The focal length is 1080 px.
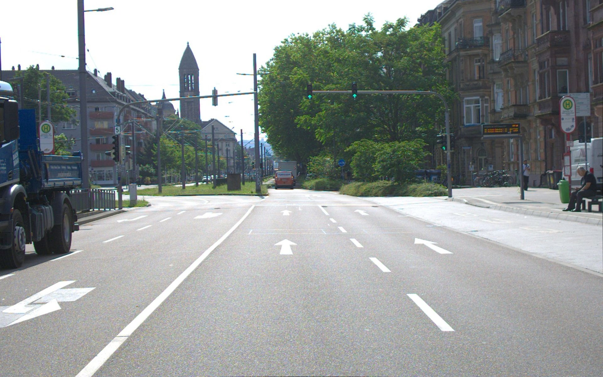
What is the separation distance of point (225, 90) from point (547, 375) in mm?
48033

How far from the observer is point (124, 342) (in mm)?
9780

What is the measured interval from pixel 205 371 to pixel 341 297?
4958 mm

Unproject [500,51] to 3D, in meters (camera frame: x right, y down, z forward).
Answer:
(14.90, -9.82, 79.77)

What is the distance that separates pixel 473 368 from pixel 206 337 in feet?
9.12

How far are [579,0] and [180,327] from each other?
52.4m

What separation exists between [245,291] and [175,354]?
15.8ft

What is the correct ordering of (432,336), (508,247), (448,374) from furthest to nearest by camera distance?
(508,247), (432,336), (448,374)

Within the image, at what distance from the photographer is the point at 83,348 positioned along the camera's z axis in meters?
9.61

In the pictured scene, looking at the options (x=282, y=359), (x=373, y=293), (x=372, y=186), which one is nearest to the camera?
(x=282, y=359)

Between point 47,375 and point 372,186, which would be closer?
point 47,375

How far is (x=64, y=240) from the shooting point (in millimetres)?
24151

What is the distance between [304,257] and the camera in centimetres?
1934

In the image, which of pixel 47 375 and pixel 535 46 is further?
pixel 535 46

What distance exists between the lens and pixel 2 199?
19.2m

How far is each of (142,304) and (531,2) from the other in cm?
6206

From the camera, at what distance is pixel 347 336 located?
999 cm

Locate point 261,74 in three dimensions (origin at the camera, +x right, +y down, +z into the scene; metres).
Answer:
(-2.69, -7.78, 76.82)

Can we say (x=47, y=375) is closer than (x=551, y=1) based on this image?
Yes

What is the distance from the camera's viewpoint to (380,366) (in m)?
8.47

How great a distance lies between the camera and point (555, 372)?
8.23m

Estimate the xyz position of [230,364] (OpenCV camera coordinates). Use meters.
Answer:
(-0.55, 1.43, 8.56)

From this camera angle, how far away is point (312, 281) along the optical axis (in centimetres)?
1502
